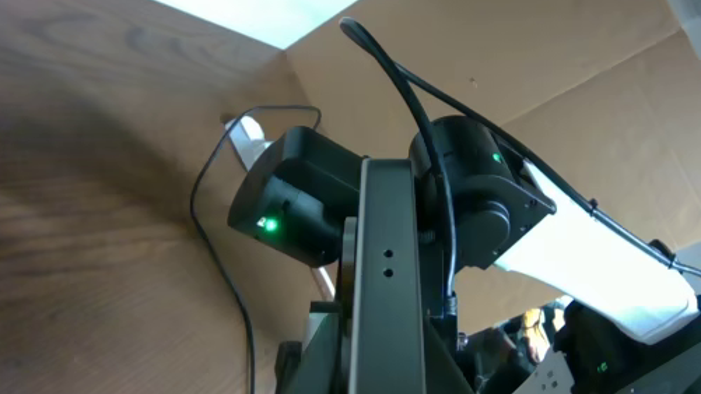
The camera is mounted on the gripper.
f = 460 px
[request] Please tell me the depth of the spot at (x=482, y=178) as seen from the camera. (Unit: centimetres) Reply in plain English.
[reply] The distance between the lens and the spot at (x=482, y=178) is 21.6 cm.
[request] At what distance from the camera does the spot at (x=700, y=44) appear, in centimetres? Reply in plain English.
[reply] Looking through the camera, the spot at (x=700, y=44) is about 305.8 cm away.
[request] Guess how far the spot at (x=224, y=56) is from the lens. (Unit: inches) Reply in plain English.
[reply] The spot at (x=224, y=56) lies at roughly 32.6 in from the camera.
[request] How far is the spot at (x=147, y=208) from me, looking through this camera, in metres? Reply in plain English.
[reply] The estimated depth of the spot at (x=147, y=208) from the camera is 0.490 m.
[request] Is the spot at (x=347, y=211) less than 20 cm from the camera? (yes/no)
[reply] no
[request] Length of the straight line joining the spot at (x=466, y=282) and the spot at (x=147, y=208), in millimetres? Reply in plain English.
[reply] A string stretched from the spot at (x=466, y=282) to the spot at (x=147, y=208) would measure 734 mm.
